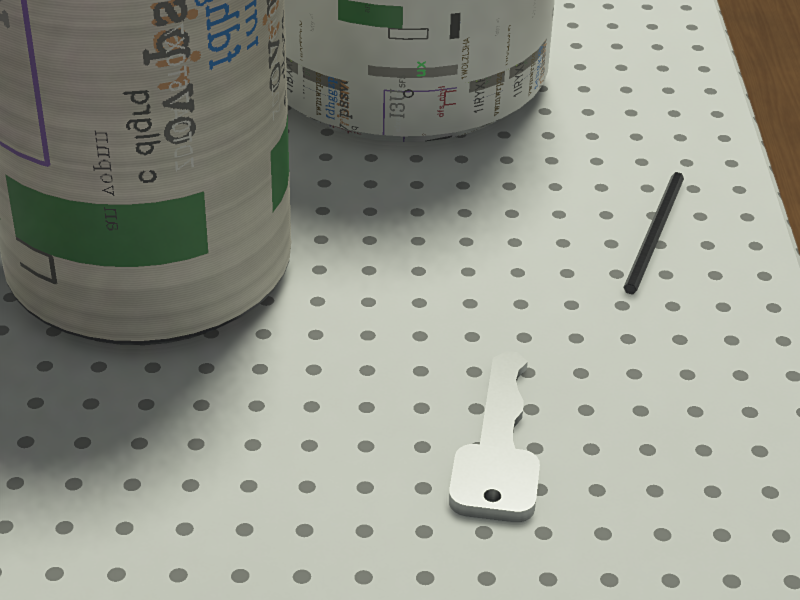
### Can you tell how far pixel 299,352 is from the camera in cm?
38.7

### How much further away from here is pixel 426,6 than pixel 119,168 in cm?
7.5

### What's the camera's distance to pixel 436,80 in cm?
44.0

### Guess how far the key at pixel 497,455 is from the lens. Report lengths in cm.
35.6

